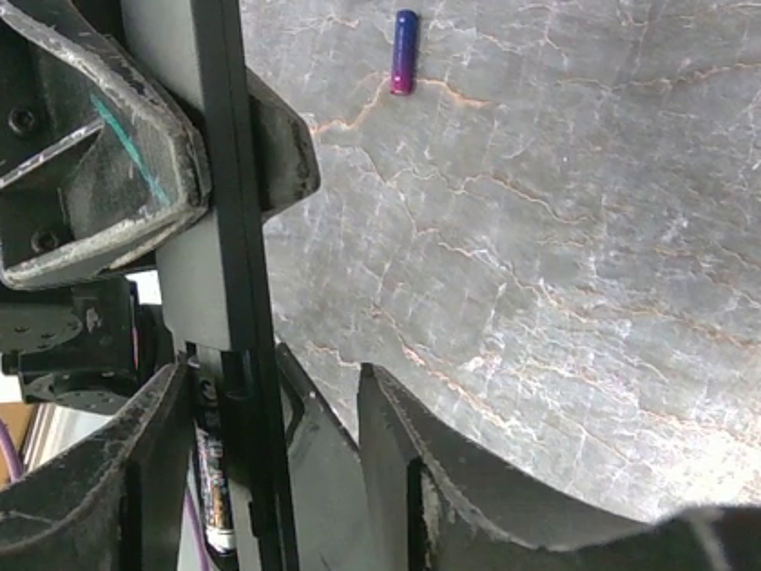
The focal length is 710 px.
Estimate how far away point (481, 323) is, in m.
0.314
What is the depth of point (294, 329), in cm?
43.8
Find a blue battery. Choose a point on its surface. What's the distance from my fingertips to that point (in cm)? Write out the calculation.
Where the fingertips would meet: pixel (272, 378), depth ~ 14.9 cm
Blue battery: pixel (404, 19), depth ~ 36.5 cm
Forward = object depth - fingertip depth = 36.5 - 14.9 = 21.6 cm
Right of the fingertips ~ 6.5 cm
Down from the fingertips ~ -15.9 cm
Total distance = sqrt(forward**2 + right**2 + down**2) = sqrt(21.6**2 + 6.5**2 + (-15.9)**2) = 27.6 cm
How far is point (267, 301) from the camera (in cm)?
12.6
